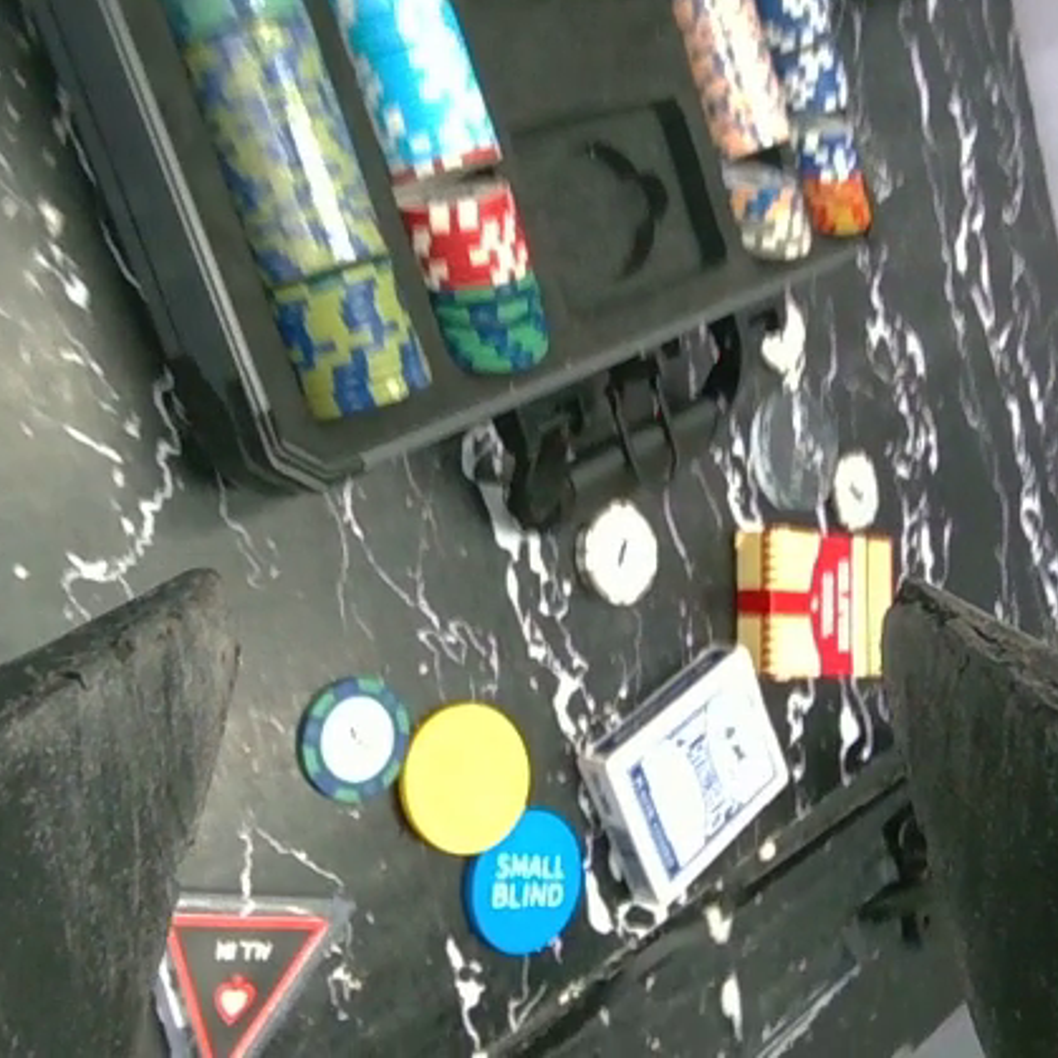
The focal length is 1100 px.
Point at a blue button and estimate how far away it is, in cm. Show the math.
Location: (526, 869)
Edge pixels: (479, 934), (574, 839)
Size in the image = √((574 − 479)² + (934 − 839)²) = 134 px
Real size ≈ 4.9 cm
Depth = focal length × real size ÷ size in the image = 1100 × 4.9 ÷ 134 = 40.2 cm
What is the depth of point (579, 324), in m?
0.375
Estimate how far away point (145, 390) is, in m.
0.326
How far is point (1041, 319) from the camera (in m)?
0.723
